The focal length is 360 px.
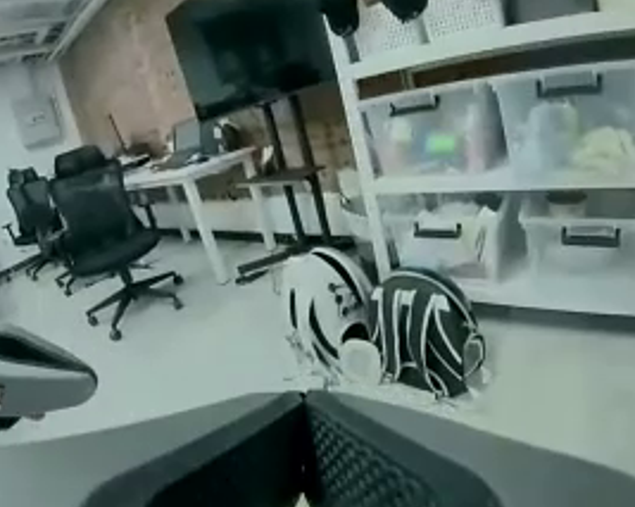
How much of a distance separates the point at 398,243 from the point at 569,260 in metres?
0.59

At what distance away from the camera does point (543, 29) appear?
750 millimetres

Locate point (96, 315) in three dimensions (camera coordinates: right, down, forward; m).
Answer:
(-1.469, 0.438, 2.174)

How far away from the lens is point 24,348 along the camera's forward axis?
229 millimetres

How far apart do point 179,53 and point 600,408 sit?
2510mm

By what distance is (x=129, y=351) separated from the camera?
1717 millimetres

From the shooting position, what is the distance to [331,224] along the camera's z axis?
7.256ft

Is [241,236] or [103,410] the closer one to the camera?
[103,410]

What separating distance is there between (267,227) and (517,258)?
1691 millimetres

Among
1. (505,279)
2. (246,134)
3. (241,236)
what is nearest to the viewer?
(505,279)

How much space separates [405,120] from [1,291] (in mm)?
4330

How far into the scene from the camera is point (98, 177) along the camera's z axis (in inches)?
84.19

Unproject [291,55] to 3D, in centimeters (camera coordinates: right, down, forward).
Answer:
(-11.3, -87.1, 144.5)

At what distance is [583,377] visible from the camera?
3.129 feet

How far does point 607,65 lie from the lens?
2.146 ft

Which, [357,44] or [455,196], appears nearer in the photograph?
[357,44]

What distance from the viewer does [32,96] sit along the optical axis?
375.5 cm

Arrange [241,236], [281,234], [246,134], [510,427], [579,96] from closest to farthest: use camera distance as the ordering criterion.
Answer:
[579,96] < [510,427] < [246,134] < [281,234] < [241,236]

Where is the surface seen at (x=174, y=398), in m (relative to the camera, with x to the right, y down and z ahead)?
(-0.559, 0.584, 1.335)

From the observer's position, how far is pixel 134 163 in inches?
118.35

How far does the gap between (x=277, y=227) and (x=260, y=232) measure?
0.22 metres

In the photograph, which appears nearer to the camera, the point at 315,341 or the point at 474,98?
the point at 474,98

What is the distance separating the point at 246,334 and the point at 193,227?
194.6 cm
